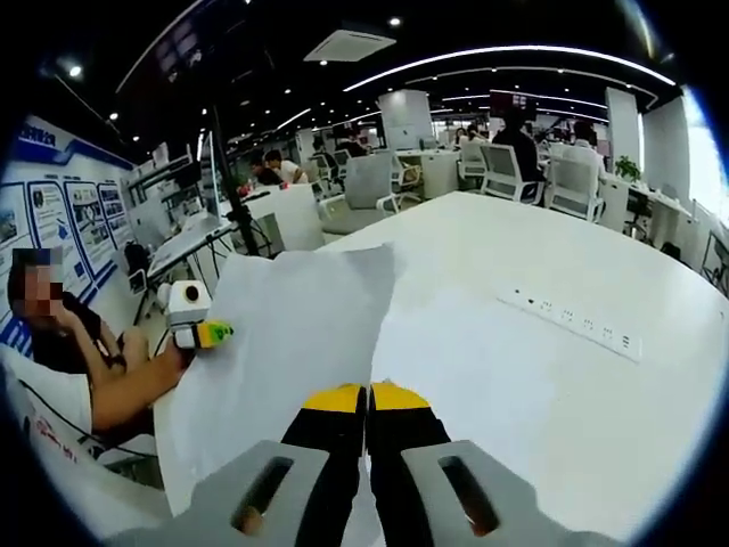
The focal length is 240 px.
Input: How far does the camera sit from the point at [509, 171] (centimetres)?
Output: Around 162.7 centimetres.
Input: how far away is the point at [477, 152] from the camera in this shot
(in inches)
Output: Around 111.2 inches.
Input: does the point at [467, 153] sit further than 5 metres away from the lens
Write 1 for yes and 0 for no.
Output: 0
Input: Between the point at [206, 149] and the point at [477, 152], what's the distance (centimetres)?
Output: Around 342.5 centimetres.
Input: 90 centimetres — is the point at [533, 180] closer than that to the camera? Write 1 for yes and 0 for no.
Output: 0
